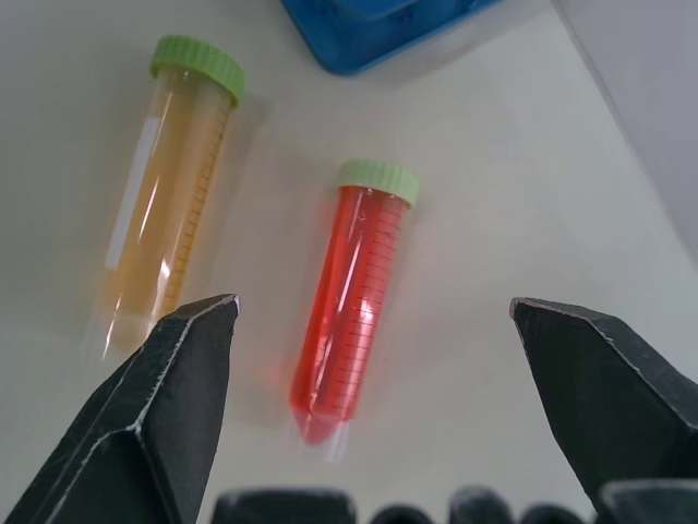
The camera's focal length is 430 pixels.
<question>Compute the depth of the green cap at [380, 179] in camera coordinates. Give it in inches. Number only.</question>
<answer>6.9</answer>
<question>Can you tell me whether the surface at [221, 335] or the surface at [335, 271] is closer to the camera?</question>
<answer>surface at [221, 335]</answer>
<question>How far does the surface at [172, 269] lie from the point of view of this shot in inches? Number only.</question>
<answer>6.6</answer>
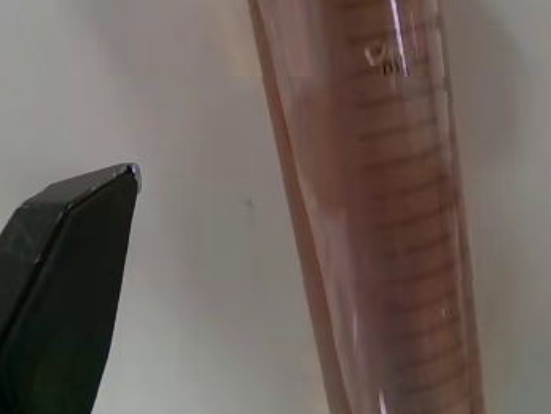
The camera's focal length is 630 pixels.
<question>Compute the depth of the tube at [363, 215] in camera coordinates. Give it in inches. Number only.</question>
<answer>4.2</answer>
<question>Can you tell me whether the surface at [402, 263] or the surface at [80, 257] is closer to the camera?</question>
<answer>surface at [80, 257]</answer>
<question>How far does the surface at [443, 123] lie from the point of view of this shot in inches? Number only.</question>
<answer>4.1</answer>
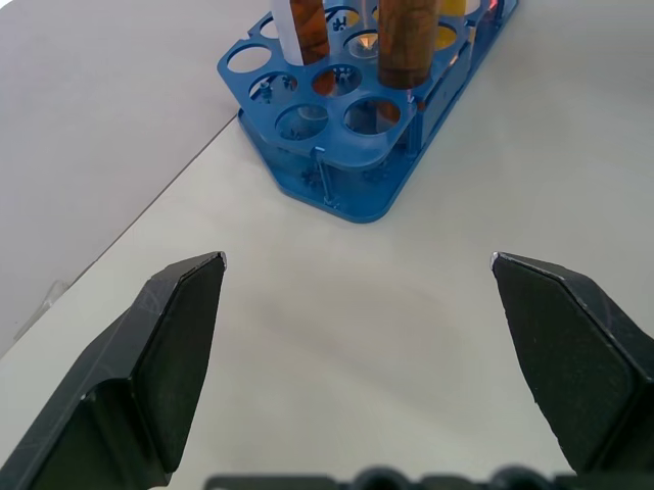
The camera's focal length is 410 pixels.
<question>Compute the depth of the surface at [494, 83] in camera coordinates. Give it in inches. Number only.</question>
<answer>10.9</answer>
<question>Can you tell me whether the surface at [317, 204] or the surface at [414, 280] is closer to the camera?</question>
<answer>surface at [414, 280]</answer>
<question>How far does the rack at [347, 194] lie from the point of view of this shot in inches? Number only.</question>
<answer>9.3</answer>
